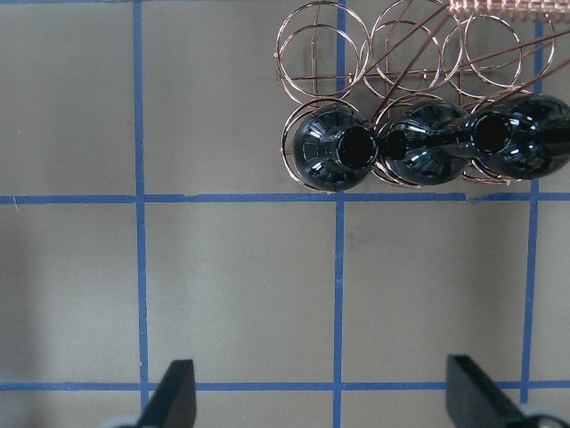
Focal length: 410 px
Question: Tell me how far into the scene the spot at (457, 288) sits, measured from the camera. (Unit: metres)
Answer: 0.512

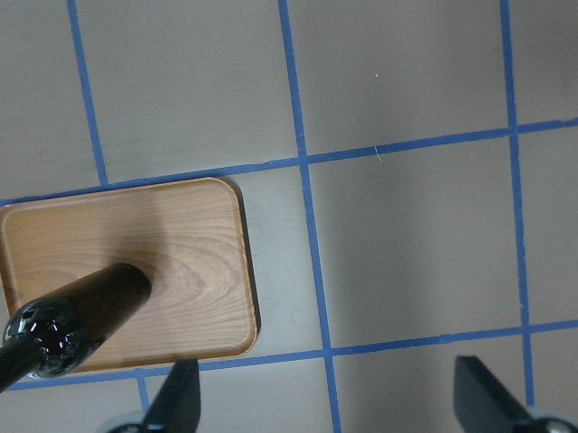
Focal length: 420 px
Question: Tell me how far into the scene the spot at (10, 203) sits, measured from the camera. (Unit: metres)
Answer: 0.516

